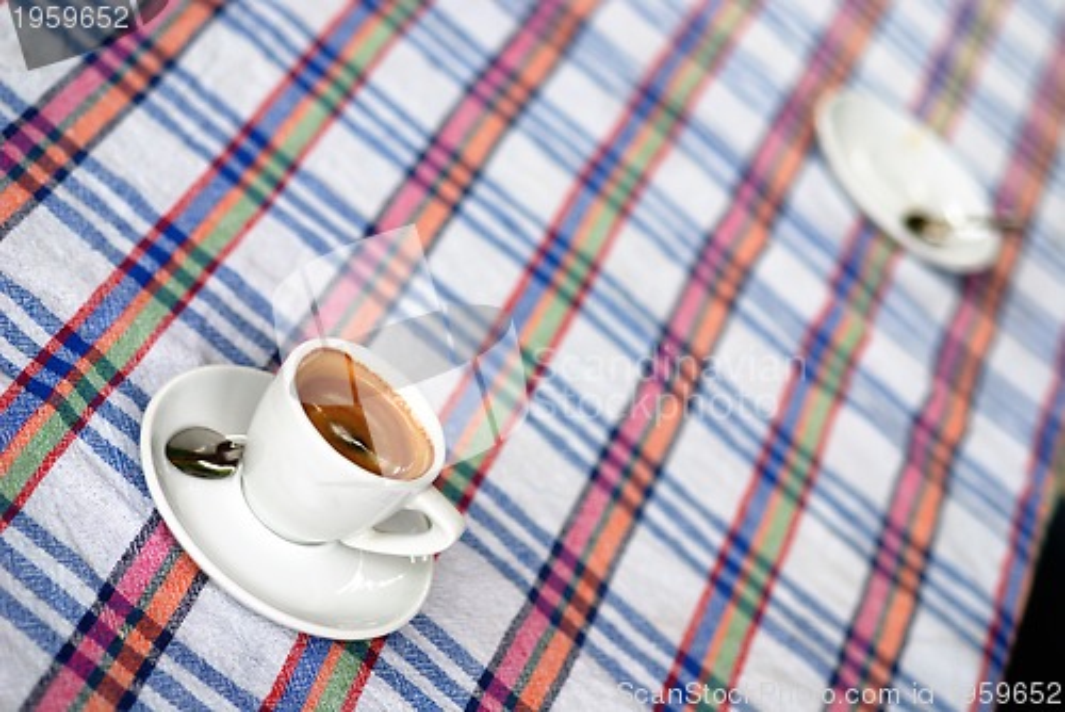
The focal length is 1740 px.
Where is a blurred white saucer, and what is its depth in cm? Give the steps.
Location: (904, 178)
Endpoints: (825, 99), (991, 263)
Span in the image = √((991 − 825)² + (263 − 99)²) = 233 px
Real span ≈ 12.1 cm
Distance = focal length × real span ÷ span in the image = 1740 × 12.1 ÷ 233 = 90.4 cm
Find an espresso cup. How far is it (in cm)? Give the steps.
Location: (341, 476)
Endpoints: (271, 384), (441, 551)
Span in the image = √((441 − 271)² + (551 − 384)²) = 238 px
Real span ≈ 8.0 cm
Distance = focal length × real span ÷ span in the image = 1740 × 8.0 ÷ 238 = 58.5 cm
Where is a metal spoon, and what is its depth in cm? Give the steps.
Location: (955, 224)
Endpoints: (906, 227), (1025, 222)
Span in the image = √((1025 − 906)² + (227 − 222)²) = 119 px
Real span ≈ 6.1 cm
Distance = focal length × real span ÷ span in the image = 1740 × 6.1 ÷ 119 = 89.2 cm
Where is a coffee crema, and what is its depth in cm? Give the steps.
Location: (363, 416)
Endpoints: (303, 361), (424, 472)
Span in the image = √((424 − 303)² + (472 − 361)²) = 164 px
Real span ≈ 5.7 cm
Distance = focal length × real span ÷ span in the image = 1740 × 5.7 ÷ 164 = 60.5 cm
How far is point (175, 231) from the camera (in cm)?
68.0
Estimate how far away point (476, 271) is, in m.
0.747
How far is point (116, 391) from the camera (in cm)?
62.2
